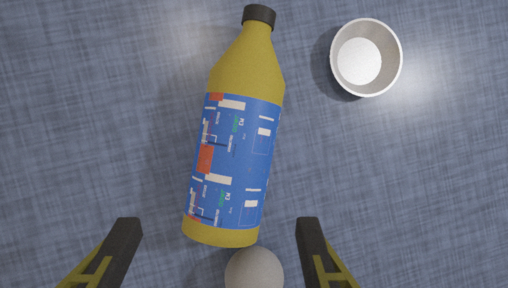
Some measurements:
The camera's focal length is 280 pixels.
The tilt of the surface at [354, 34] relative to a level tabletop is 47°.
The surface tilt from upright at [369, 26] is 38°.
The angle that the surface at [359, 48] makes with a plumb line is 90°.
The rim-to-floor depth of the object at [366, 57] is 1.5 centimeters.
